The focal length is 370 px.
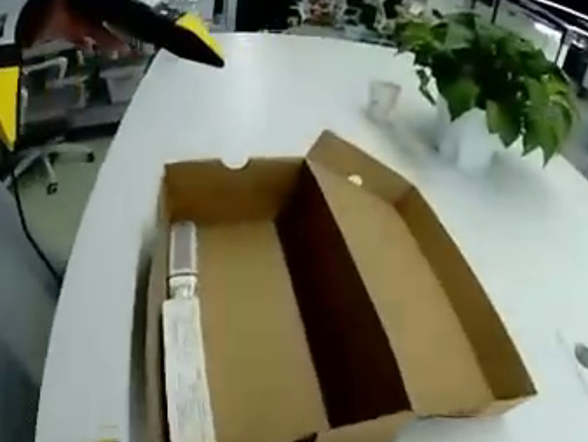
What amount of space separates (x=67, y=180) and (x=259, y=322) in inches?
78.37

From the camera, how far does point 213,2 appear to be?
194.6cm

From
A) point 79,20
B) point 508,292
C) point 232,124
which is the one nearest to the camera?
point 79,20

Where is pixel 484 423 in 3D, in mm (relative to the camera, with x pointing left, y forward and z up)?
(-179, 269, -178)

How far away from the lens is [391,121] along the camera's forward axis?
799 mm

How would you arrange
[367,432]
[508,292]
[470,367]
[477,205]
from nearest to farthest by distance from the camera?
[367,432], [470,367], [508,292], [477,205]

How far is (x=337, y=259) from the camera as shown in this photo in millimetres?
309

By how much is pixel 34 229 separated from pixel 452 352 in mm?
1870

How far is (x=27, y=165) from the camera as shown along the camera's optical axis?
174.0 centimetres

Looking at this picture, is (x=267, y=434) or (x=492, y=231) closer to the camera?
(x=267, y=434)

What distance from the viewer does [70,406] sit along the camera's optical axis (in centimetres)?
23.4

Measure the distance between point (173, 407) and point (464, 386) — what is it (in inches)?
8.70

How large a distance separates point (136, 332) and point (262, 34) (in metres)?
1.540

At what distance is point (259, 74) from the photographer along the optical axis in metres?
0.960

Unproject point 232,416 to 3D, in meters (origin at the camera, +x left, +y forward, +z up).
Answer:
(0.047, 0.253, -0.149)

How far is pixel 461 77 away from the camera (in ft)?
1.754

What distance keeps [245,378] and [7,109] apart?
0.258 meters

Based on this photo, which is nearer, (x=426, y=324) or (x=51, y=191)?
(x=426, y=324)

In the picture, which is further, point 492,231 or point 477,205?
point 477,205

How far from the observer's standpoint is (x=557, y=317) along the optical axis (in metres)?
0.389

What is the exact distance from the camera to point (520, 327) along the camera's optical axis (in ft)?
1.204

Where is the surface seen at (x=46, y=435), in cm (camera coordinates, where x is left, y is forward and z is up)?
(20.0, 20.8, -16.4)

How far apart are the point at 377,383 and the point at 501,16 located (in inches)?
257.48
